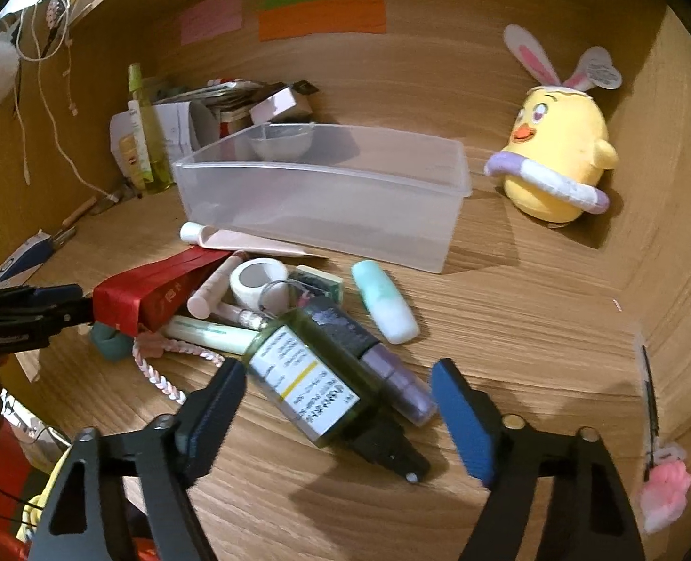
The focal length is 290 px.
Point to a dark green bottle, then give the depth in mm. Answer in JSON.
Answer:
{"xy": [314, 381], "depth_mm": 106}

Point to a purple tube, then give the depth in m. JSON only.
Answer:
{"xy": [403, 381], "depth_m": 0.133}

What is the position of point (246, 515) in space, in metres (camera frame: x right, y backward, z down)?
(-0.045, -0.095, 0.107)

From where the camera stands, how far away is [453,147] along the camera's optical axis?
289 mm

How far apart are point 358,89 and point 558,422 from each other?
0.470 metres

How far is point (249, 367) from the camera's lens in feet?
0.365

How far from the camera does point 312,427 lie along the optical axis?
0.330ft

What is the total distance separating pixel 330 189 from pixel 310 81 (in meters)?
0.316

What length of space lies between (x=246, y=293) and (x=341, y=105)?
1.221 feet

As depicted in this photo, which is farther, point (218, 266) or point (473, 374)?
point (218, 266)

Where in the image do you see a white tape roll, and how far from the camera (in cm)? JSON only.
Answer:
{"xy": [257, 277], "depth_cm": 19.1}

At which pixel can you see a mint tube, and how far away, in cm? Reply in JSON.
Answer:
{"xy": [384, 306], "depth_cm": 18.0}

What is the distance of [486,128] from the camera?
0.360 metres

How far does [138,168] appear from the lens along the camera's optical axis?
35.8cm

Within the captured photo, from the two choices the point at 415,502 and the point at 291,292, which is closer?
the point at 415,502

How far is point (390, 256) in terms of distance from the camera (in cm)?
22.9

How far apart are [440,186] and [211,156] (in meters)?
0.237

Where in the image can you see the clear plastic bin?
(323,197)

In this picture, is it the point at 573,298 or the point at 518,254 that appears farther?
the point at 518,254

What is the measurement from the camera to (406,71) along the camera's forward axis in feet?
1.121

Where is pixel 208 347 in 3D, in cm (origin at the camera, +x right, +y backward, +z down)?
(-8.4, -16.2, 4.1)

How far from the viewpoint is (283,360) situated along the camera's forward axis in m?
0.108

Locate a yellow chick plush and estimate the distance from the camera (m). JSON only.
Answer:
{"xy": [558, 164], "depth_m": 0.225}
